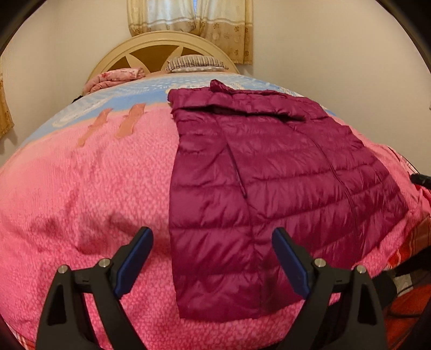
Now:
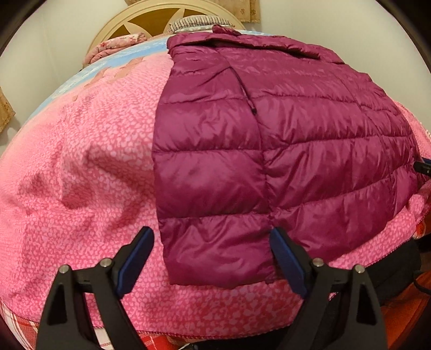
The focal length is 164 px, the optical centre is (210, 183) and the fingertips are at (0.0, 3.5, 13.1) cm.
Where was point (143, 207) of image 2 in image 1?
[152, 261]
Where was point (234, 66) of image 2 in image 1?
[230, 144]
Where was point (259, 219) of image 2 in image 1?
[248, 276]
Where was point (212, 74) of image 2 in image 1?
[213, 156]
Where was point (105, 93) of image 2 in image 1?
[115, 151]
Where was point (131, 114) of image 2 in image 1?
[146, 187]
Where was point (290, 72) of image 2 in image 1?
[277, 148]
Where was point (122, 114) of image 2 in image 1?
[138, 185]
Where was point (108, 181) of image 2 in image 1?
[126, 240]
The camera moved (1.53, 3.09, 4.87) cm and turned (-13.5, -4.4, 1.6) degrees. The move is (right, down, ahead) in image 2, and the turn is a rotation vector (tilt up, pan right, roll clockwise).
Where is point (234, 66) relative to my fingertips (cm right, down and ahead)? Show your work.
In image 1: (230, 144)
Lens distortion: too large to triangulate
Depth ≈ 15.5 cm
Right of the camera ≈ 2.7 cm
Down from the camera ≈ -13.6 cm
Offset = (right, down, depth) - fingertips = (2.7, -13.6, 15.5) - (0.0, 3.5, 13.1) = (2.7, -17.1, 2.4) cm
Between the fingers? no
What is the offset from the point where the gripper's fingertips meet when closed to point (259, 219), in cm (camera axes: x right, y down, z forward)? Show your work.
In image 1: (248, 276)
Lens distortion: too large to triangulate
Depth ≈ 11.1 cm
Right of the camera ≈ 3.4 cm
Down from the camera ≈ 2.6 cm
Offset = (right, down, depth) - fingertips = (3.4, 2.6, 11.1) - (0.0, 3.5, 13.1) = (3.4, -0.9, -2.0) cm
Between the fingers? maybe
